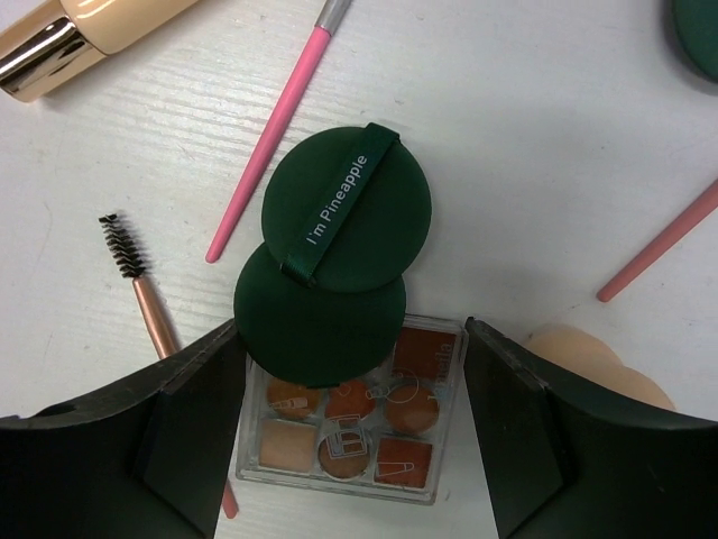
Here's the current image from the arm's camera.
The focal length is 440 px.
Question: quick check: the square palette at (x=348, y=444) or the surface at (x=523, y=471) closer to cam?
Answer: surface at (x=523, y=471)

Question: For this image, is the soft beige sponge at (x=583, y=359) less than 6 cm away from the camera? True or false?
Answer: False.

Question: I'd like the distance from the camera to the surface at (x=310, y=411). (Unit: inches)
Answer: 6.0

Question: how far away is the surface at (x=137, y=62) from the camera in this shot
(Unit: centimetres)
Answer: 13.5

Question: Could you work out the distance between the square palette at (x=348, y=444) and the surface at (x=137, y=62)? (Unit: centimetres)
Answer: 14.2

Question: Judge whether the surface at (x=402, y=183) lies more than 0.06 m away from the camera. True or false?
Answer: True.

